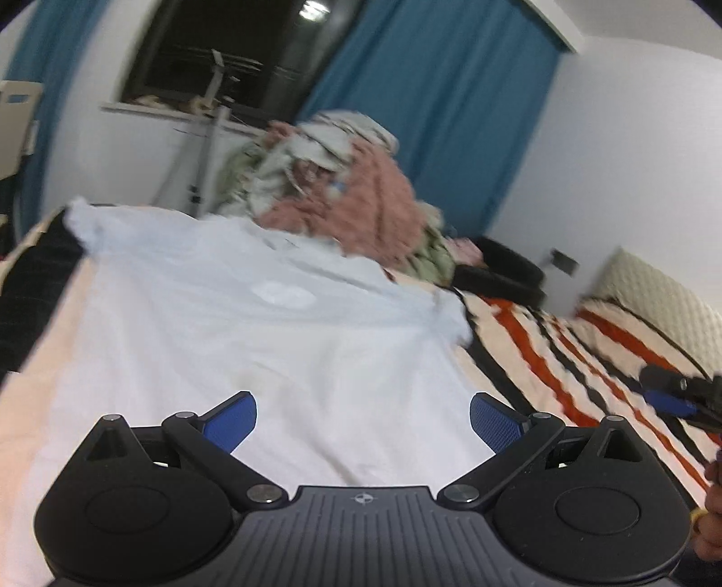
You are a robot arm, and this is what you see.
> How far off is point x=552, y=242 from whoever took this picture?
I'd say 1.796 metres.
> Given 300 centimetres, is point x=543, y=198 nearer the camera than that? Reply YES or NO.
YES
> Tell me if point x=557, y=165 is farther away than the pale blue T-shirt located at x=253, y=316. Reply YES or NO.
YES
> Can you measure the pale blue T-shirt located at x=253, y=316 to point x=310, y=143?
~1.006 metres
